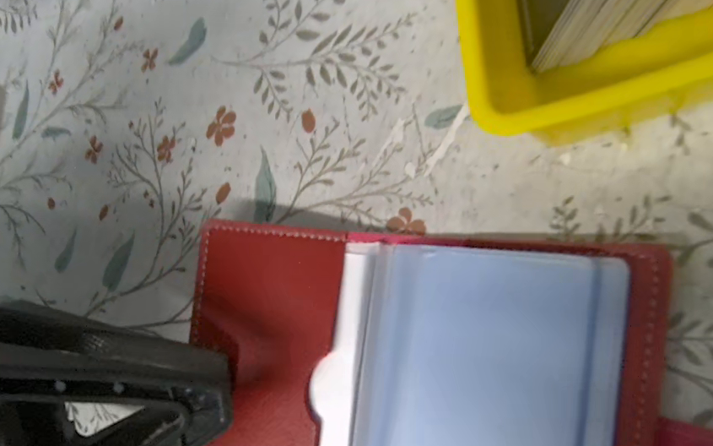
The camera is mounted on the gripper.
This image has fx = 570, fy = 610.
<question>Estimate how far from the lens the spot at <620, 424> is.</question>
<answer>142 millimeters.</answer>
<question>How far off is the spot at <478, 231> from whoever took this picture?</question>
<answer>184 millimeters.</answer>
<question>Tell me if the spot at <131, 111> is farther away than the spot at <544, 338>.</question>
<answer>Yes.</answer>
